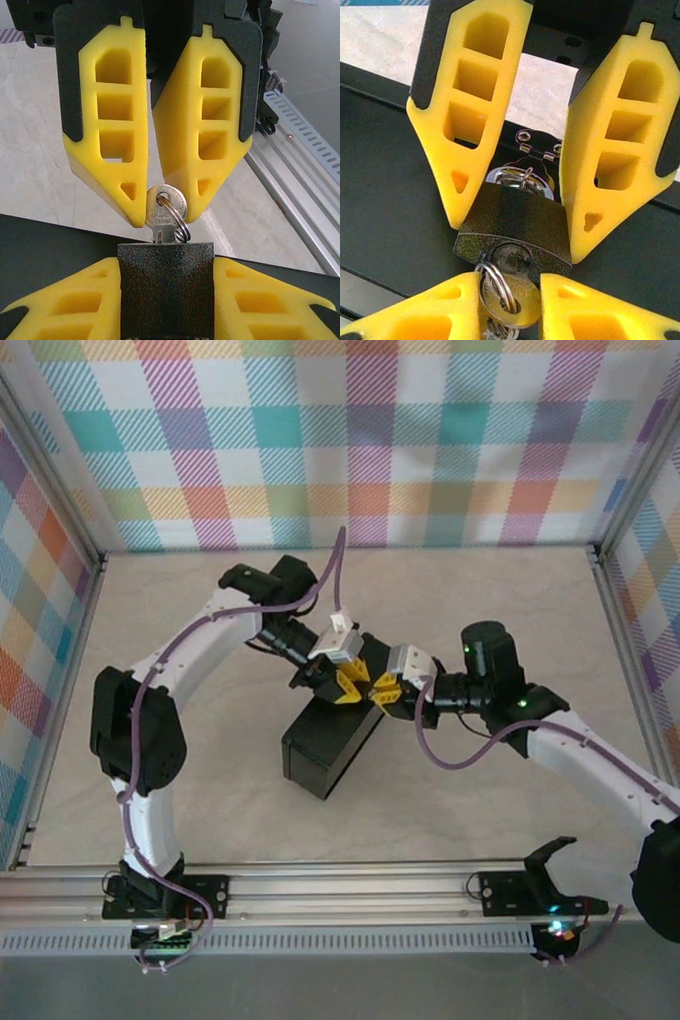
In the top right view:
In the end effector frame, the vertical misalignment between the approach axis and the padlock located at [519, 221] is 0.012 metres up.
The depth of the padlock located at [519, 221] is 0.101 metres.
